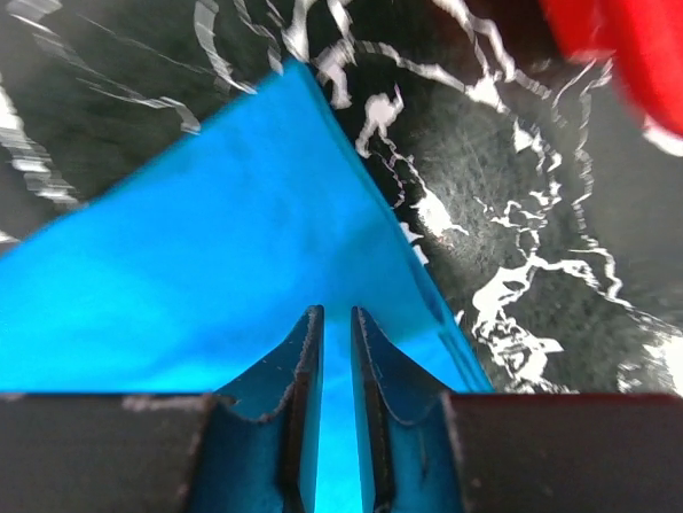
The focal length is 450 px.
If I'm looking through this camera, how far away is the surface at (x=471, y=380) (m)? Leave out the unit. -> 0.179
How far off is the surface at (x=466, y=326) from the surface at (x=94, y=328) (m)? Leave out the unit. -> 0.145
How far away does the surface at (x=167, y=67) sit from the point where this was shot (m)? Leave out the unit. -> 0.148
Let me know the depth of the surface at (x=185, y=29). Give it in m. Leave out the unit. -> 0.144
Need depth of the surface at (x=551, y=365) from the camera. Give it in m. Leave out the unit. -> 0.177
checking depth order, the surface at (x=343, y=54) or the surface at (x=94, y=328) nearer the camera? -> surface at (x=343, y=54)
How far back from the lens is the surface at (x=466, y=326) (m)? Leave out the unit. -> 0.174
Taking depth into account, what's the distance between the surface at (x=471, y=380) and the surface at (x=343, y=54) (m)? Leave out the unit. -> 0.130
